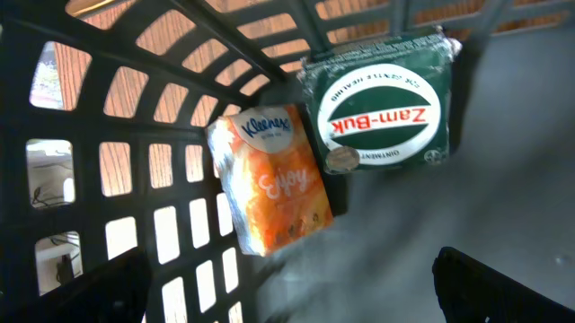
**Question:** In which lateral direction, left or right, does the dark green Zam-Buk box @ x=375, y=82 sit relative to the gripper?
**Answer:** It's right for the dark green Zam-Buk box @ x=375, y=82.

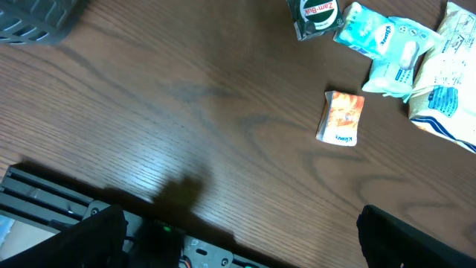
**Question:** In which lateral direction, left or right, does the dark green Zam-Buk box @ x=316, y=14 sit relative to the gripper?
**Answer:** It's right for the dark green Zam-Buk box @ x=316, y=14.

